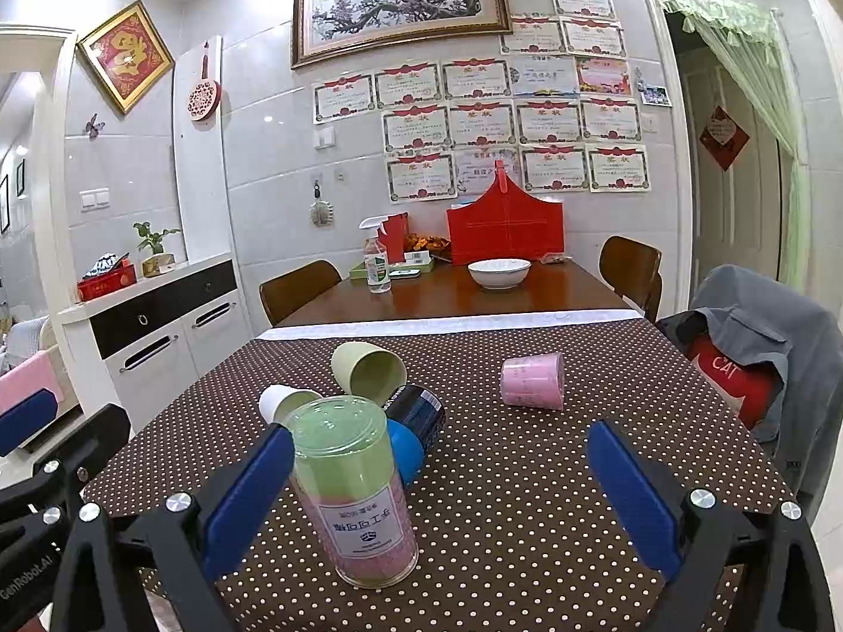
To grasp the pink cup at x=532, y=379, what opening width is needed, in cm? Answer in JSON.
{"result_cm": 7.2}
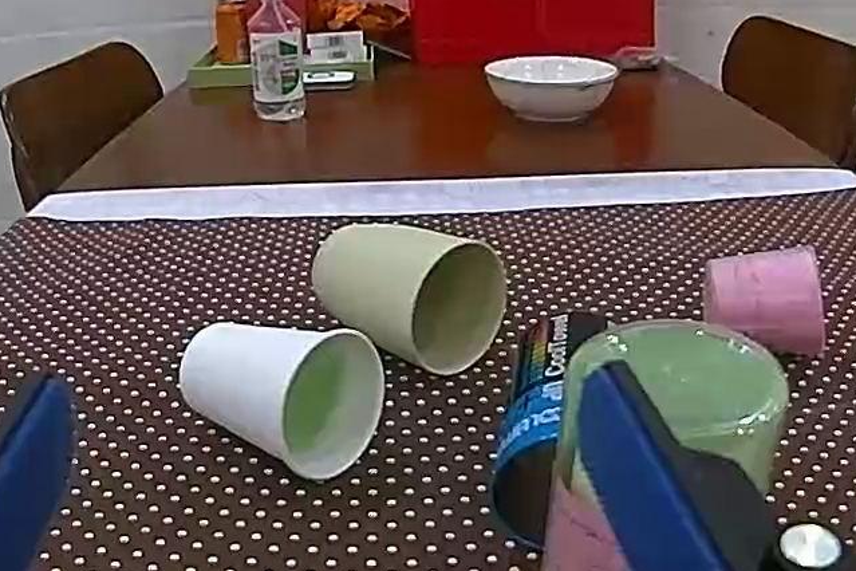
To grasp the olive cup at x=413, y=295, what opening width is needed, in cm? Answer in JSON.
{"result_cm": 7.4}
